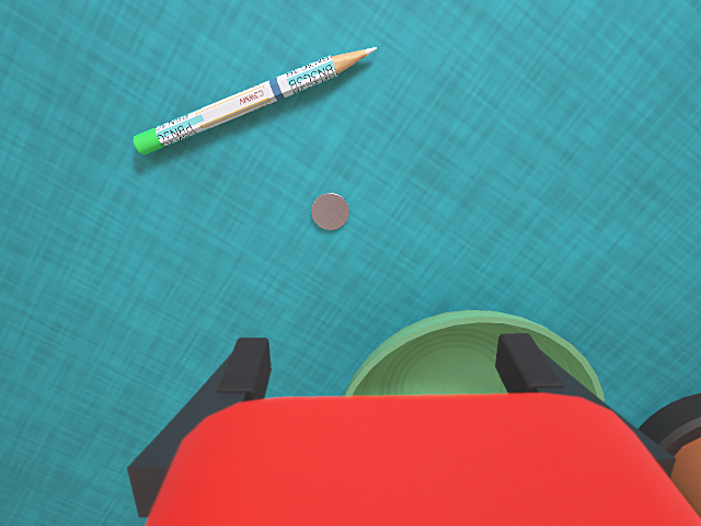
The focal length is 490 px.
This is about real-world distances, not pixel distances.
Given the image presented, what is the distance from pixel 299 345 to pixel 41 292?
5.46 inches

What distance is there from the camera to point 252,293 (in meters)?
0.261

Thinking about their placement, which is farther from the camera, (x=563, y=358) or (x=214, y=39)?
(x=563, y=358)

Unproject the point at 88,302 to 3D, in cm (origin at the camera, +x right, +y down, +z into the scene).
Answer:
(-14.0, 2.1, 26.0)

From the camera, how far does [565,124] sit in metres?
0.234

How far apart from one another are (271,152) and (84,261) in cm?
11.3

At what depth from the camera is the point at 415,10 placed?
8.44 inches

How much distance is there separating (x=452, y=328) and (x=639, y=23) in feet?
0.546

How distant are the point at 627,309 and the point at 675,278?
0.096ft

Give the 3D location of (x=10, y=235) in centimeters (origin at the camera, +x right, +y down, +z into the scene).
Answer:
(-17.1, -1.4, 24.5)

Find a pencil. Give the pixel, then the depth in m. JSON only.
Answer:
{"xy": [246, 101], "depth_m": 0.218}

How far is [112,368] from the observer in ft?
0.901

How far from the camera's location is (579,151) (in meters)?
0.239

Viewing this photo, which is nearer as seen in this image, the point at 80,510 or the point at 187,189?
the point at 187,189

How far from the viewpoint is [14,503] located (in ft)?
1.010

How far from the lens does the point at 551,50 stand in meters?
0.222

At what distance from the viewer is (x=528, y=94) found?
0.229m

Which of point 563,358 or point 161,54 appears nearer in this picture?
point 161,54

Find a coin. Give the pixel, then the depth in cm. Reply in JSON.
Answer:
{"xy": [330, 210], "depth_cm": 24.4}
